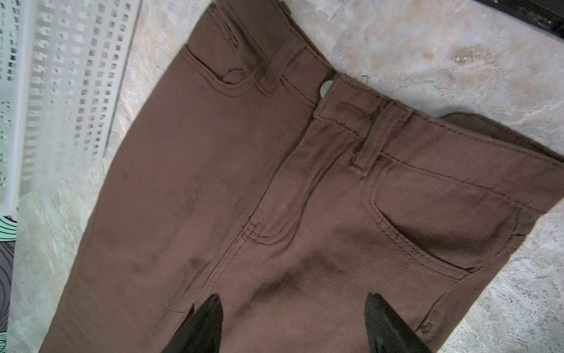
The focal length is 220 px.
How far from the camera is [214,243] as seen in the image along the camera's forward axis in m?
0.259

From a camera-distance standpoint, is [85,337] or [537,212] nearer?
[537,212]

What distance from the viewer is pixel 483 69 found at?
153 millimetres

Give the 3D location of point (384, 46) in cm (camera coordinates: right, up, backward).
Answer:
(8.3, 9.8, -17.7)

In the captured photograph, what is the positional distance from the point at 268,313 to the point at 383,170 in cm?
18.6

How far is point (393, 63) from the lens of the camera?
0.577 ft

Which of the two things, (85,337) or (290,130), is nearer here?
(290,130)

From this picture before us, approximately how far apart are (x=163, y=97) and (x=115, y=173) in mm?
143

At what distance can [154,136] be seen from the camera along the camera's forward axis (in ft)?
0.938

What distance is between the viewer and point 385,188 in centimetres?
15.9

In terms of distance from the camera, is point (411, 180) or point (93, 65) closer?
point (411, 180)

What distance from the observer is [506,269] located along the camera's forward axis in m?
0.164

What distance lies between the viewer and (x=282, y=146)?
0.207 metres

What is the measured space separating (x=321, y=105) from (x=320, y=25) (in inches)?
2.98

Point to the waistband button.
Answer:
(326,86)

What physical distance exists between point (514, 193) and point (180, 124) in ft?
1.011

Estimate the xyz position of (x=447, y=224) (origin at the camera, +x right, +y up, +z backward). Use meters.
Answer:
(0.122, -0.033, -0.157)

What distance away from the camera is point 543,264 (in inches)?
6.10
